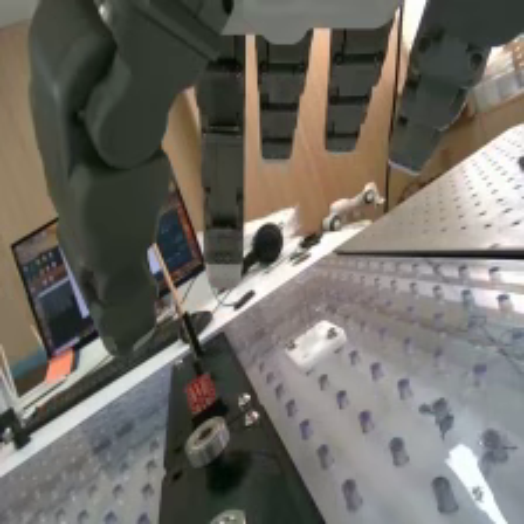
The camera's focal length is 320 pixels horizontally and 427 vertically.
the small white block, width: 2.2 cm.
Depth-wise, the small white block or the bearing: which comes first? The bearing.
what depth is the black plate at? 14.0 cm.
